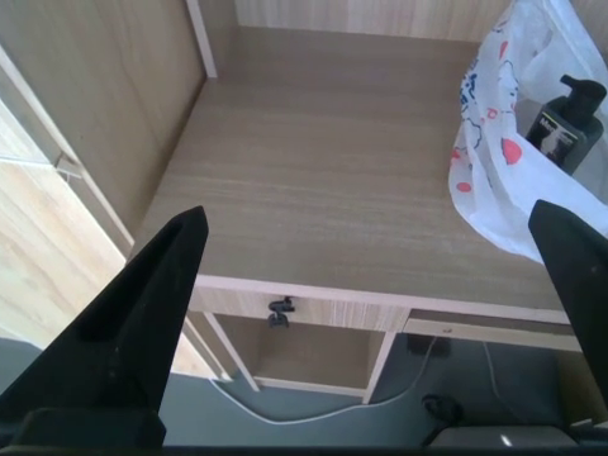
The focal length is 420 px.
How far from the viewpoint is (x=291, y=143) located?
21.55 inches

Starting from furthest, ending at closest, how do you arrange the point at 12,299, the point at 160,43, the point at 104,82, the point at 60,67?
the point at 12,299 > the point at 160,43 > the point at 104,82 > the point at 60,67

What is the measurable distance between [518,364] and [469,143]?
818mm

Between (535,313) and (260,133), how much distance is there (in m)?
0.389

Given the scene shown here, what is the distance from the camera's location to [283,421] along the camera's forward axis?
1003 millimetres

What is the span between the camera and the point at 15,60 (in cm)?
32.3

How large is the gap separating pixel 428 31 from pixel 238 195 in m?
0.421

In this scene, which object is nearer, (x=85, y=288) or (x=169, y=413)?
(x=85, y=288)

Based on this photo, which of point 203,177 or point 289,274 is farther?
point 203,177

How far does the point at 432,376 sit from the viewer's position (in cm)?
104.1

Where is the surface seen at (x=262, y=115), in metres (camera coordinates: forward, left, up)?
(0.580, 0.055, 0.152)

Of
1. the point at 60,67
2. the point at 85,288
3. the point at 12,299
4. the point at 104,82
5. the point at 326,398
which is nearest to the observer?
the point at 60,67

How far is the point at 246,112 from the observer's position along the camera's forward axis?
0.585 metres

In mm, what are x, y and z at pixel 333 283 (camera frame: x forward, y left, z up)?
(429, -31, -57)

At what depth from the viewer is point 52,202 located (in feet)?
1.444

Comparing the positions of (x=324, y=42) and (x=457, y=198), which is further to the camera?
(x=324, y=42)

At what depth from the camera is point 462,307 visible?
1.384 feet

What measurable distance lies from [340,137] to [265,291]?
0.753 ft

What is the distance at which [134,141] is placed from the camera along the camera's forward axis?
48.7 cm

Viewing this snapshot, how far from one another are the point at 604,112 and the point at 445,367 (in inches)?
29.39

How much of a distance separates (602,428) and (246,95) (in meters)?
1.007

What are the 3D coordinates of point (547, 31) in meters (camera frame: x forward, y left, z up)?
(0.529, -0.315, 0.255)

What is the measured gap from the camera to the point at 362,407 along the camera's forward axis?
1.009m
